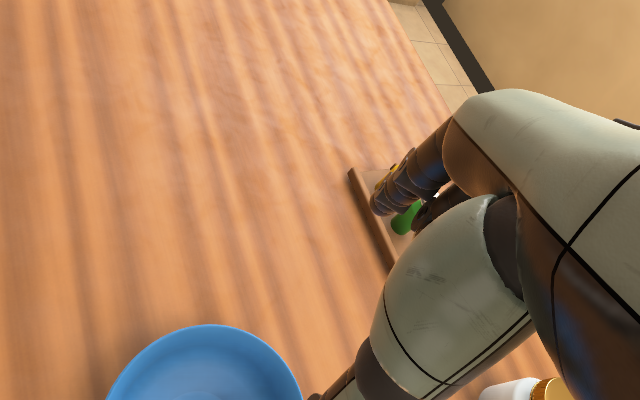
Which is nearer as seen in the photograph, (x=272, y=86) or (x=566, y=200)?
(x=566, y=200)

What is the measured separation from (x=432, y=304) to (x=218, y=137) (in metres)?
0.460

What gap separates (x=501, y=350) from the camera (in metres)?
0.090

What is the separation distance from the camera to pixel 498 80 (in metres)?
2.538

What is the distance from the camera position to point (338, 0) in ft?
2.560

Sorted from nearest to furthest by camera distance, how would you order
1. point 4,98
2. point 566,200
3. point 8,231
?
point 566,200 → point 8,231 → point 4,98

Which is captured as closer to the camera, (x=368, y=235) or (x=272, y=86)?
(x=368, y=235)

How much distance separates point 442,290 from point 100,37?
0.542m

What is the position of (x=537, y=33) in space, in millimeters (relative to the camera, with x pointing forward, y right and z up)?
(2328, 1115, 853)

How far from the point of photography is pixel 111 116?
47.0 cm

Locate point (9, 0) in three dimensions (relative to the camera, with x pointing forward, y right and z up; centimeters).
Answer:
(48.2, -33.0, 21.2)

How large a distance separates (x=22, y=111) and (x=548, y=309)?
0.489 m

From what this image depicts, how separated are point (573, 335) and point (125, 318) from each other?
384mm

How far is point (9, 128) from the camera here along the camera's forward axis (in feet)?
1.364

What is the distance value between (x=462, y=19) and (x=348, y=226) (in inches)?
99.93

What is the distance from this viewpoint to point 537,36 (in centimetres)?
233.0

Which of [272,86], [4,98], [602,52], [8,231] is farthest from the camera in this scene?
[602,52]

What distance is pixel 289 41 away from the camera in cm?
66.4

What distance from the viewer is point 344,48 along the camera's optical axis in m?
0.719

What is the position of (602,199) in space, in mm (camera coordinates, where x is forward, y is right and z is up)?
(65, 41, 0)

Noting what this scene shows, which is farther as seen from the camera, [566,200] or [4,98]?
[4,98]

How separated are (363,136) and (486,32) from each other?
2.287 m

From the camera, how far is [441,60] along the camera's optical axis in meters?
2.445
